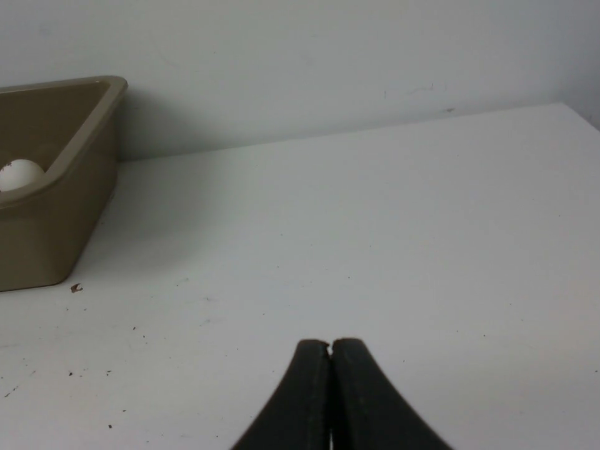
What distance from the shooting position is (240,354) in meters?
0.341

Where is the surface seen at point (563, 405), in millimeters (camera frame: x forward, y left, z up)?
(284, -133, -91)

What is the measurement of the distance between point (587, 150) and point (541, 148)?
0.124ft

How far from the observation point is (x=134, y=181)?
54.8cm

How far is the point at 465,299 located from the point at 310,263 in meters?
0.111

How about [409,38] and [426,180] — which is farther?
[409,38]

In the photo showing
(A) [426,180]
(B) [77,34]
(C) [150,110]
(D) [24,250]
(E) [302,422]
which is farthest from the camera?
(C) [150,110]

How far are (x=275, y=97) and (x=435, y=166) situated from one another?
0.580 feet

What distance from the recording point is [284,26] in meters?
0.532

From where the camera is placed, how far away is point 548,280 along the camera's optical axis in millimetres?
363

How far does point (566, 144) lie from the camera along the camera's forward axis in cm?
51.3

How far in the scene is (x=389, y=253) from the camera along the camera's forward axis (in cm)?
40.6

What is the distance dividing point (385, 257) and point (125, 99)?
1.039 feet

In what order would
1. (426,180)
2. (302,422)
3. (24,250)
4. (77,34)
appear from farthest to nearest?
(77,34) → (426,180) → (24,250) → (302,422)

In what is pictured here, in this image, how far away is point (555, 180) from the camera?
0.461 metres

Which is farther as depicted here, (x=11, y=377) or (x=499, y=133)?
(x=499, y=133)

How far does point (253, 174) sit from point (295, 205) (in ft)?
0.245

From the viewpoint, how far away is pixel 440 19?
53.7cm

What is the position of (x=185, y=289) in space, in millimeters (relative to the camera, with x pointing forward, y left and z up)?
(399, 81, -45)

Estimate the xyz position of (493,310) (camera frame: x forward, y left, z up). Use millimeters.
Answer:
(346, -119, -52)

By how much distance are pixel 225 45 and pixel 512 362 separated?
15.10 inches

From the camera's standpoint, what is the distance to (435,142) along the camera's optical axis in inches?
21.47

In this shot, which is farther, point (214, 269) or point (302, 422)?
point (214, 269)
